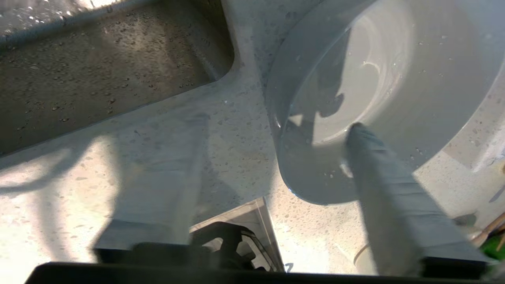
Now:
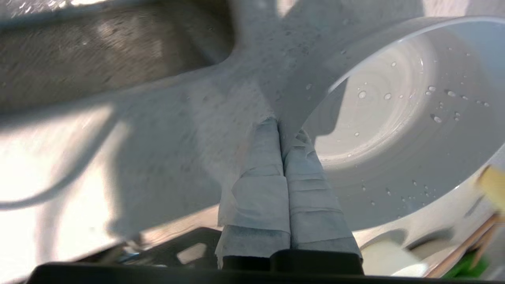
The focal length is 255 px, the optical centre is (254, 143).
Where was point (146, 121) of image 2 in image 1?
[151, 145]
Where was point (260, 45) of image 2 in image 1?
[259, 59]
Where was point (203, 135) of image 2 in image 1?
[209, 151]
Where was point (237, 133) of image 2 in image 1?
[243, 146]
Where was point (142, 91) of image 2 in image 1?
[144, 118]
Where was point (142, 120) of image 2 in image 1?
[147, 144]
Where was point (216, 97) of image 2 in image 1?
[218, 114]
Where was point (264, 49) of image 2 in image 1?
[264, 62]
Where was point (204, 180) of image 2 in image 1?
[215, 190]
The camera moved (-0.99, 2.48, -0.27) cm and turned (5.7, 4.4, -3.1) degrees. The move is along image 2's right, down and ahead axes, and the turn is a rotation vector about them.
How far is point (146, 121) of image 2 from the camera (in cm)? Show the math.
In image 1: (151, 145)
Lens distortion: small
Without the rotation = (151, 145) rotated by (-5.7, -4.4, 3.1) degrees = (126, 165)
Parallax in y = 165 − 121 = 44 px
Pixels from centre = 165 − 143 = 22 px
Depth = (focal length × move down − pixels from centre × move ahead) ÷ parallax = (255 × 2.48 − 22 × (-0.27)) ÷ 44 = (632.4 − (-5.94)) ÷ 44 = 638.34 ÷ 44 = 14.5 cm
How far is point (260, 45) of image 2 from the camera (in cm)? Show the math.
In image 1: (259, 59)
Lens distortion: small
Without the rotation = (259, 59) rotated by (-5.7, -4.4, 3.1) degrees = (243, 86)
Parallax in y = 86 − 45 = 41 px
Pixels from centre = 86 − 143 = -57 px
Depth = (focal length × move down − pixels from centre × move ahead) ÷ parallax = (255 × 2.48 − (-57) × (-0.27)) ÷ 41 = (632.4 − 15.39) ÷ 41 = 617.01 ÷ 41 = 15.0 cm
